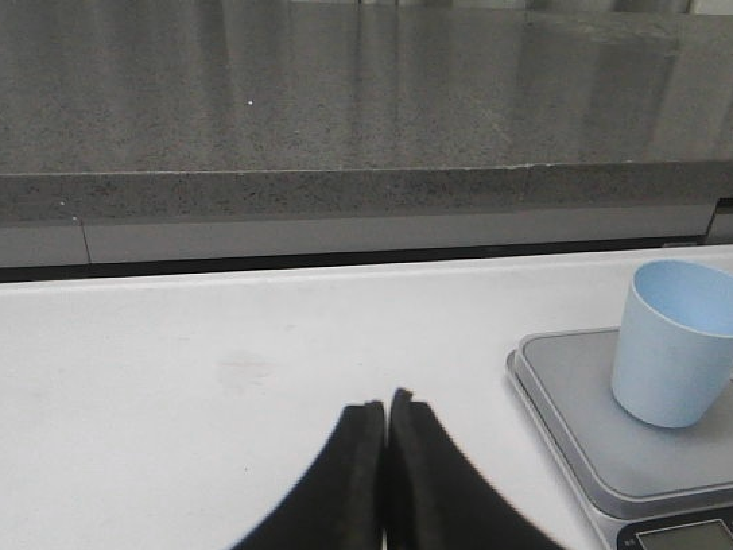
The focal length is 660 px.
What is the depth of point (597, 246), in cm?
66.5
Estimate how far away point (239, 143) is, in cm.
56.6
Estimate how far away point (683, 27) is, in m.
1.09
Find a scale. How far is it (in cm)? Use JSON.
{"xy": [699, 511], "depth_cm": 38.0}
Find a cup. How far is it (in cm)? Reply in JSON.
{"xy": [682, 370], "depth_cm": 37.3}
